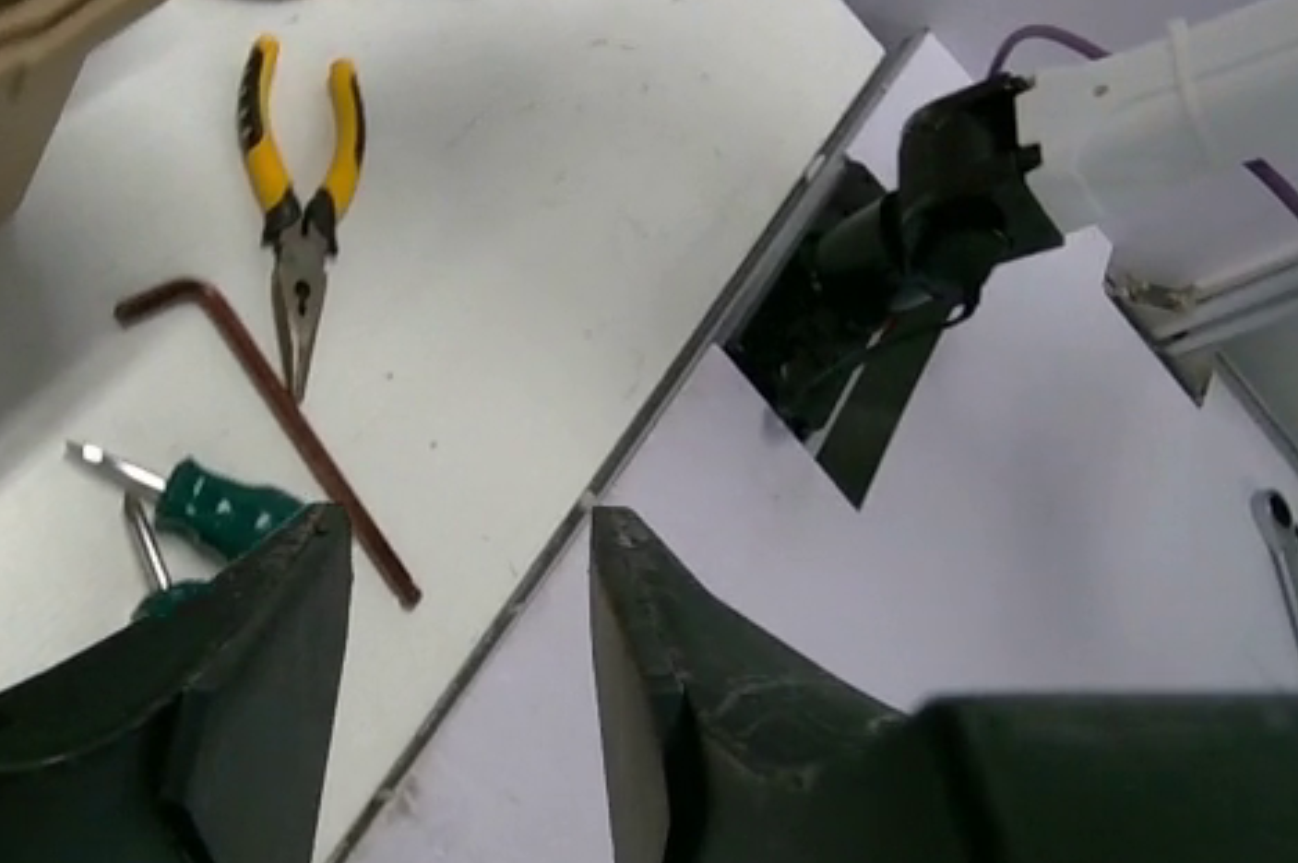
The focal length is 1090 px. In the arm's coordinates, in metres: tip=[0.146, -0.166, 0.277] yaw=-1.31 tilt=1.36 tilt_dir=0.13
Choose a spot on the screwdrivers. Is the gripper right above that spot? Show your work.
Screwdrivers: pixel (208, 507)
Going straight down, the gripper lands at: (85, 748)
Offset right in the image: about 0.025 m
Offset up in the image: about 0.082 m
Image right, in the arm's axes = (cos(yaw), sin(yaw)) = (cos(-1.31), sin(-1.31)) = (0.258, -0.966)
Image up, in the arm's axes = (-sin(yaw), cos(yaw)) = (0.966, 0.258)
Move = offset right * image right + offset up * image up = 0.025 * (0.258, -0.966) + 0.082 * (0.966, 0.258) = (0.086, -0.003) m
New position = tip + move = (0.146, -0.166) + (0.086, -0.003) = (0.232, -0.169) m
Length of the move = sqrt(0.086^2 + (-0.003)^2) = 0.086 m
Lined up (within 0.02 m)? 0.086 >= 0.02, so no
